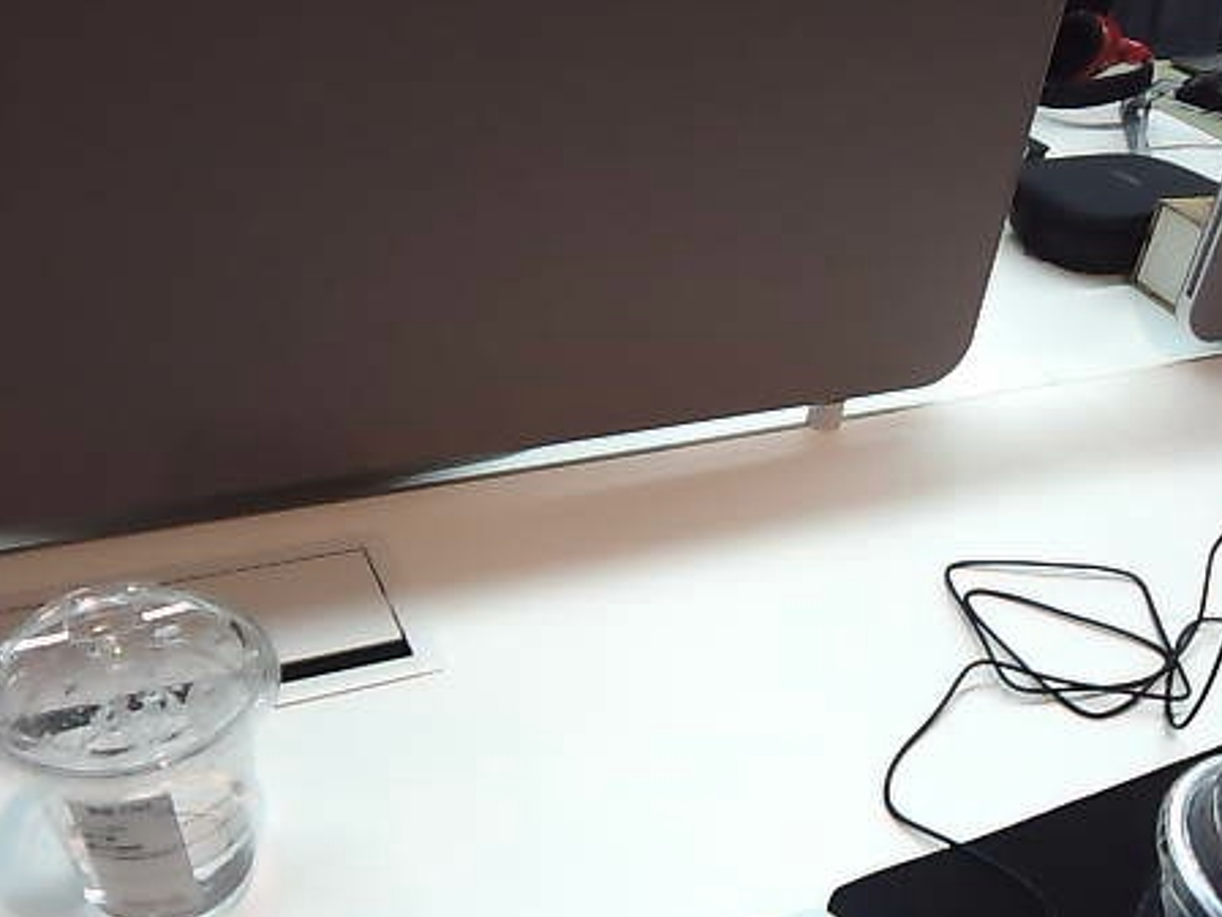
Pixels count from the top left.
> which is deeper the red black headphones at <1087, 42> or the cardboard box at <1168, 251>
The red black headphones, it's more distant.
